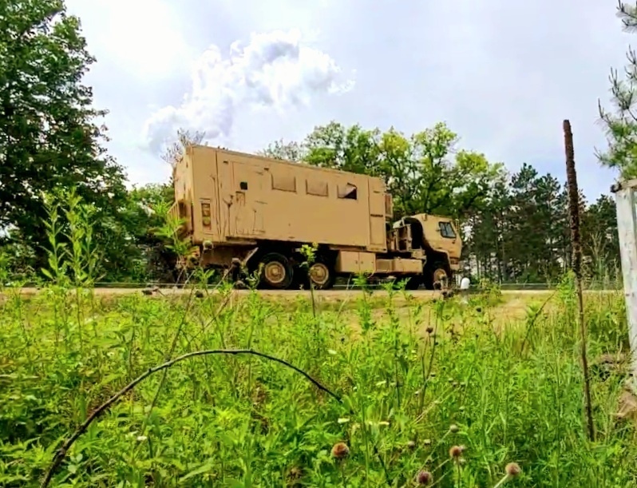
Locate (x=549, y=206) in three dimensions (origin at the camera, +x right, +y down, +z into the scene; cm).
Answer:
(2052, -333, 4800)

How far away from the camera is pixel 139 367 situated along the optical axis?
1.98 m

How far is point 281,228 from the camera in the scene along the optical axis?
12.8m

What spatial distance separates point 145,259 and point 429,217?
9845 mm

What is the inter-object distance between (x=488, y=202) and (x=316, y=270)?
2743cm

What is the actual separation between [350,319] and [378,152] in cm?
3166

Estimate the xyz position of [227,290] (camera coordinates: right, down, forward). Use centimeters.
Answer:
(-39, 20, 232)

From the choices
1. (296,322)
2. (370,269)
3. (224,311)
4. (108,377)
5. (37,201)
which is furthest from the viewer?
(37,201)

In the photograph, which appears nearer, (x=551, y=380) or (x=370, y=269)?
(x=551, y=380)

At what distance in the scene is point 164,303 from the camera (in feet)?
8.49

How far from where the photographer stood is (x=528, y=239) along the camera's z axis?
45.4 metres

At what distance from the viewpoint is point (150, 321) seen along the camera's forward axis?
225 cm

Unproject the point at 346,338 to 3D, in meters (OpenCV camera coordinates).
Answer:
(0.15, 0.50, 2.87)

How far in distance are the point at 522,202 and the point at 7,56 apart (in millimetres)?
41102

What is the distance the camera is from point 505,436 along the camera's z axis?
72.6 inches

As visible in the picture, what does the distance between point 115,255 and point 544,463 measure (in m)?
16.8

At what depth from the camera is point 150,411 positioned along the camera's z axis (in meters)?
1.28

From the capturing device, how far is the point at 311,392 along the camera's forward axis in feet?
6.73

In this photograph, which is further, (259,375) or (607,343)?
(607,343)

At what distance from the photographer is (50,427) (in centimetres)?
158

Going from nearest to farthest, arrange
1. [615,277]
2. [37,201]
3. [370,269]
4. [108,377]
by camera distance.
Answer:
[108,377], [615,277], [370,269], [37,201]

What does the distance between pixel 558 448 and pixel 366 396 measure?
2.31ft

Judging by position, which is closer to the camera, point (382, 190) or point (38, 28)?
point (382, 190)
